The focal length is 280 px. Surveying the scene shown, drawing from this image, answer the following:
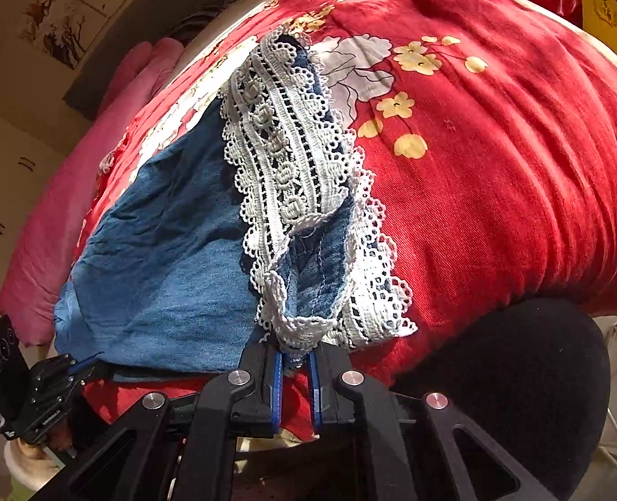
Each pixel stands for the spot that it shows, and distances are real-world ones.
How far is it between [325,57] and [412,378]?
24.8cm

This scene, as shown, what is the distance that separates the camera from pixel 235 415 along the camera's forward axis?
0.066m

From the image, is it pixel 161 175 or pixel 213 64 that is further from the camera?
pixel 213 64

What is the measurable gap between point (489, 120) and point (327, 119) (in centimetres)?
8.7

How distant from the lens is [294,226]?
127 mm

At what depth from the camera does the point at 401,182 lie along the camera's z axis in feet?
0.406

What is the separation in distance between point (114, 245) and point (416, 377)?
0.276m

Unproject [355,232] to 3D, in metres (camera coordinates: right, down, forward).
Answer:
(0.019, -0.008, 0.112)

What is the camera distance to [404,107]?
138 mm

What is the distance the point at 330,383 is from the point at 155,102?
29.67 inches

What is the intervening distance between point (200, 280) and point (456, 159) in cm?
16.2

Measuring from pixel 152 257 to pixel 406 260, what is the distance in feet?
0.657

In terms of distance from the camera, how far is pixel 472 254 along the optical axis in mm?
103

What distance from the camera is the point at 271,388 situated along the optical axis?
0.076 m

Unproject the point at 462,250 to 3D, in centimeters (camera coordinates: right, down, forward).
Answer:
(6.6, 0.0, 10.5)

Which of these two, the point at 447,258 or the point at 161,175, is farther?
the point at 161,175

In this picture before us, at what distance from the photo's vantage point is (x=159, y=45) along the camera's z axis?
1093 mm

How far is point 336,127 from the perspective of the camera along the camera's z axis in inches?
4.95

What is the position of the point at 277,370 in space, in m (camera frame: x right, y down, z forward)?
(-0.010, 0.040, 0.085)

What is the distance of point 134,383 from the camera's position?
0.649 feet

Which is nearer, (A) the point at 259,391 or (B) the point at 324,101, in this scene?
(A) the point at 259,391

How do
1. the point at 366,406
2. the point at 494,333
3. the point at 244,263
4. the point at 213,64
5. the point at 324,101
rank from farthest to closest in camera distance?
the point at 213,64, the point at 244,263, the point at 324,101, the point at 494,333, the point at 366,406

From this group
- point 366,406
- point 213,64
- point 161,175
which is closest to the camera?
point 366,406
